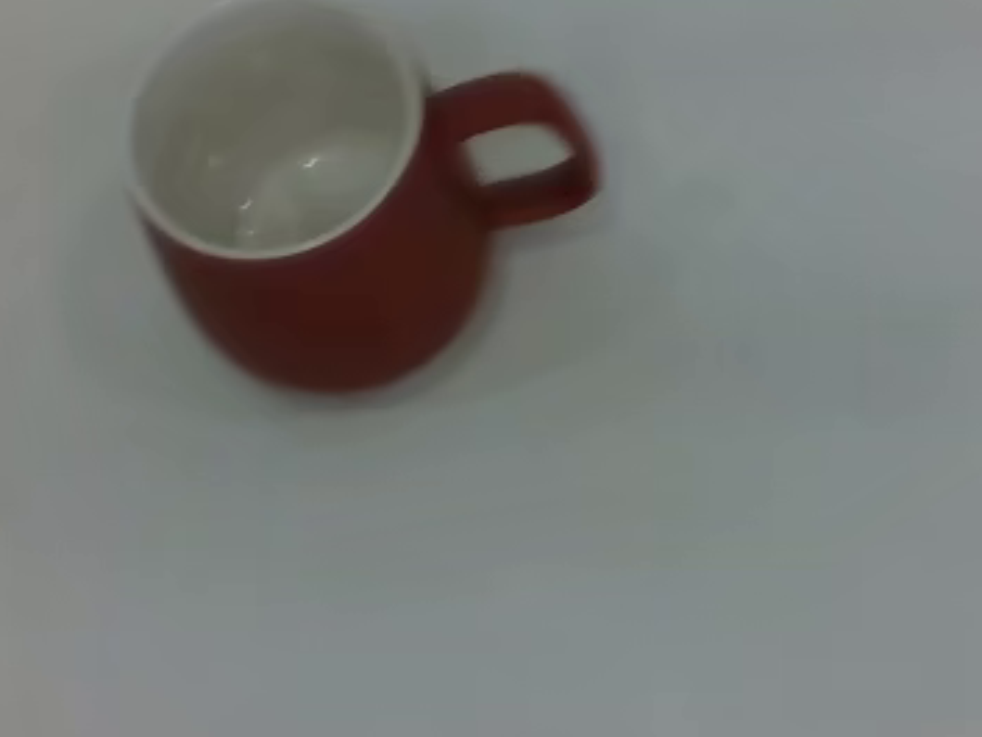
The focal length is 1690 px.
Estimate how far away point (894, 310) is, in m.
0.474
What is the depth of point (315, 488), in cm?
48.1
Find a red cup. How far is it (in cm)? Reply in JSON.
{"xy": [326, 257], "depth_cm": 40.6}
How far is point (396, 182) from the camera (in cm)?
40.6
